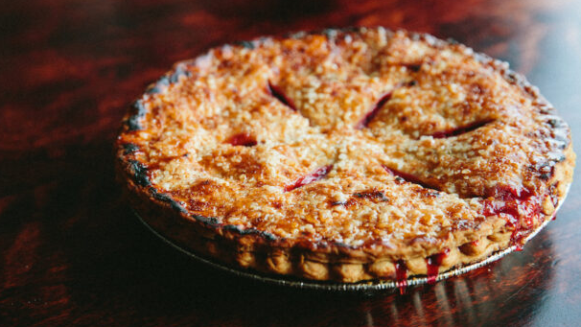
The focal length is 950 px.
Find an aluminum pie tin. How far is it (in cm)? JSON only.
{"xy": [337, 284], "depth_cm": 46.1}
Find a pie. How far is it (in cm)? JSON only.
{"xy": [343, 154], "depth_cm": 52.9}
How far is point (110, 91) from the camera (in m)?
0.70
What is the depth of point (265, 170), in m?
0.51
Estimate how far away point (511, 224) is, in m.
0.47
